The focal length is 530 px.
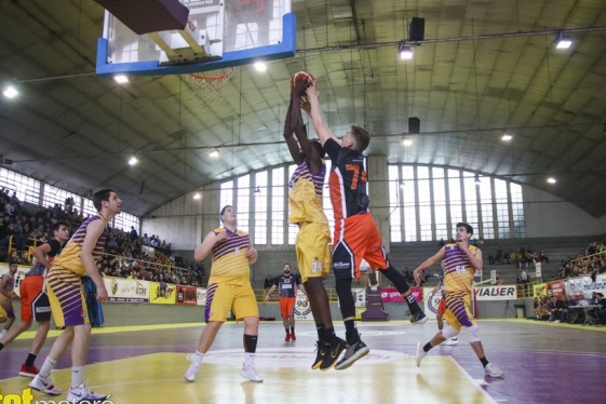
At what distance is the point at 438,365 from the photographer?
7.64m

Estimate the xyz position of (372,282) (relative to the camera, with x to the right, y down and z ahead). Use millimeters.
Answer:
(4031, 4691, 30618)

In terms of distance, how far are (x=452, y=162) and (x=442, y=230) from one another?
5.61 metres

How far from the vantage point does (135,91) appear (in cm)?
2631

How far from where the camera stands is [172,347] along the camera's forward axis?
11.3 meters

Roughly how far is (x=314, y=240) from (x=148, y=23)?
9.26 ft

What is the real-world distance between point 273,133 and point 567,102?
1811 centimetres

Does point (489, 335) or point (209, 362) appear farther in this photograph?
point (489, 335)

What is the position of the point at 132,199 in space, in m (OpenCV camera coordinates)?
(-12.72, -0.20, 39.53)

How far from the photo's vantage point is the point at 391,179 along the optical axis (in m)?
42.8

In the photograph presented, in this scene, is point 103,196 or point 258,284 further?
point 258,284

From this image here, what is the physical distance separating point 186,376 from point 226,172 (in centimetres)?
3686

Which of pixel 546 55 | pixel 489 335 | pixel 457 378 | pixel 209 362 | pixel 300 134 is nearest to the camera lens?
pixel 300 134

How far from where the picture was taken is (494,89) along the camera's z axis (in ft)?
93.4

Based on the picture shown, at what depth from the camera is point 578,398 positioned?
4.92 metres

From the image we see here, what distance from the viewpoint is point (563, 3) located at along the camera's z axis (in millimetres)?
19840

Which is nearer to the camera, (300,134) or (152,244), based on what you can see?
(300,134)

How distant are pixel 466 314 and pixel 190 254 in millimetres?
38324

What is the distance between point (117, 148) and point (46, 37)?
10591 mm

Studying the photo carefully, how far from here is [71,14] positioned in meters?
20.3

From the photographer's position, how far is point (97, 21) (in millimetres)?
20993

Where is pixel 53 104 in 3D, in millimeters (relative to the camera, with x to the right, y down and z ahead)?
(-11840, -4637, 25270)

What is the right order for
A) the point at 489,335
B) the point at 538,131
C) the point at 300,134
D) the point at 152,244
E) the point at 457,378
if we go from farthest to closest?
the point at 152,244 > the point at 538,131 > the point at 489,335 > the point at 457,378 > the point at 300,134
